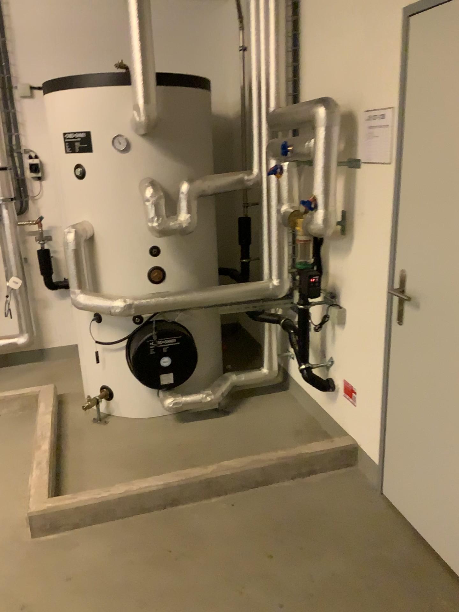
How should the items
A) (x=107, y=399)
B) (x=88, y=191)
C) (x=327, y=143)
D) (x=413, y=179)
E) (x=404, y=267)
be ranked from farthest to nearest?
(x=107, y=399), (x=88, y=191), (x=327, y=143), (x=404, y=267), (x=413, y=179)

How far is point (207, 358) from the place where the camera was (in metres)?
3.27

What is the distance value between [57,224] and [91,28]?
147 centimetres

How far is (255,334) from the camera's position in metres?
4.12

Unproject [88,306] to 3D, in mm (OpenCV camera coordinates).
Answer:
(-780, 38, 2838)

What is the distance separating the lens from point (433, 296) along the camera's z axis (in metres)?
1.86

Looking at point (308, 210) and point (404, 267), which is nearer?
point (404, 267)

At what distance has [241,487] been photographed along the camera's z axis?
95.7 inches

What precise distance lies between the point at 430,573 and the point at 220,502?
0.92 metres

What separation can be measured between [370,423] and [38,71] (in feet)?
10.3

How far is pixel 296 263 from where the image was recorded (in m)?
2.61

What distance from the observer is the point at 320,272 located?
2.55m

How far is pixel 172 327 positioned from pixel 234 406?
27.2 inches

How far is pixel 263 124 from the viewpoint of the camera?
2822mm

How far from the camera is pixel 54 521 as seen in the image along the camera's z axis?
2.20 m

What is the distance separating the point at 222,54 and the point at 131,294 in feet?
6.78

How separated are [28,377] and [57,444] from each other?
3.97 ft

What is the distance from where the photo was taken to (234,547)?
209 centimetres

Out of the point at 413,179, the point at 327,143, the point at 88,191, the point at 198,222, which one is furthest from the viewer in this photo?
the point at 198,222

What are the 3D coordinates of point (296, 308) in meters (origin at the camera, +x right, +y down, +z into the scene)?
(0.41, 0.05, 3.04)

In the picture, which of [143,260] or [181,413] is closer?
[143,260]

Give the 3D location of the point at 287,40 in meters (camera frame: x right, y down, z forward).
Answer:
(0.29, -1.30, 2.56)

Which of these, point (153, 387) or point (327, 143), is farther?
point (153, 387)
